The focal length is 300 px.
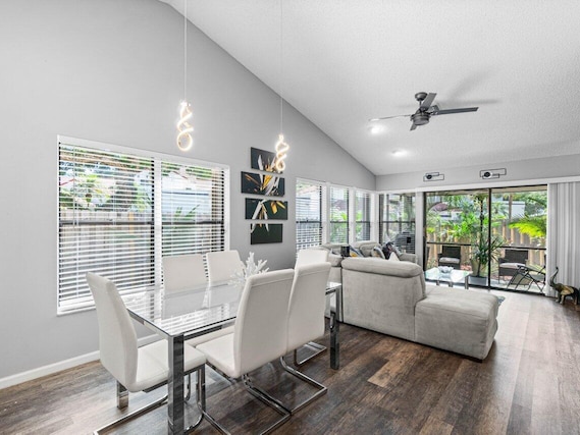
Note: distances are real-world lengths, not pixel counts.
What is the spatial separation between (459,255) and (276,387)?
5.65 meters

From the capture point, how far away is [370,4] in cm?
304

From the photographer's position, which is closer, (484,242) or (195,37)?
(195,37)

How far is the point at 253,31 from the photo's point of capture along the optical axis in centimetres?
372

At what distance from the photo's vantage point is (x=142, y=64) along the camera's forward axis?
3.21m

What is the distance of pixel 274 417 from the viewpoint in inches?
80.7

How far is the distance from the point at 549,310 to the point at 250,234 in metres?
4.60

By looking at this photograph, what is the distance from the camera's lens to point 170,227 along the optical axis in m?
3.54

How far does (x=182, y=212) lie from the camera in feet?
12.0

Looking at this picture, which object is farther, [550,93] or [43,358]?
[550,93]

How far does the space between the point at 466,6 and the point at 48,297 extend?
15.5ft

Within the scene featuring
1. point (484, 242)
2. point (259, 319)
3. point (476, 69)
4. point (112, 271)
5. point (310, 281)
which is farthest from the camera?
point (484, 242)

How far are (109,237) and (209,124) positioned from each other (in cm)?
186

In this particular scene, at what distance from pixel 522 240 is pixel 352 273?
4.30 m

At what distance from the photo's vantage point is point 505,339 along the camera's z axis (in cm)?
352

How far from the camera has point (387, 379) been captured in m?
2.58

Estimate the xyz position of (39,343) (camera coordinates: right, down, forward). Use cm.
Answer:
(-221, 111, 254)

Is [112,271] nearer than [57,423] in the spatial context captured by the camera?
No

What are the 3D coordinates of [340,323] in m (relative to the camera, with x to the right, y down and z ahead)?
(0.66, 1.38, 3.94)

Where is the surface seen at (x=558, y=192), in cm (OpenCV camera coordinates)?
(465, -44, 543)

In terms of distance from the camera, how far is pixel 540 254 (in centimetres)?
573

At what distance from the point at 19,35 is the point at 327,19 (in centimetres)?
291

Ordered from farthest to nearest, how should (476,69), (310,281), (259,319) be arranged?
(476,69) > (310,281) > (259,319)
